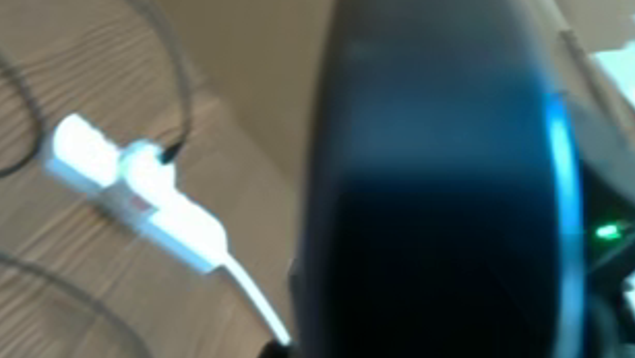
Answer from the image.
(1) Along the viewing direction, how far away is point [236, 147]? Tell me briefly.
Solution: Point [236, 147] sits about 93.5 centimetres away.
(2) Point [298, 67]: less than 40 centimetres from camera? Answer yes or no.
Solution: no
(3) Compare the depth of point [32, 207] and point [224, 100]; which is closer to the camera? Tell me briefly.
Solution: Point [32, 207] is nearer.
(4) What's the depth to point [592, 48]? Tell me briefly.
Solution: Close to 88.5 centimetres.
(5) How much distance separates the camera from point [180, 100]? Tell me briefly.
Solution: 86.9 centimetres or so.
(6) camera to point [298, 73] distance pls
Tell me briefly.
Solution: Close to 94.8 centimetres.
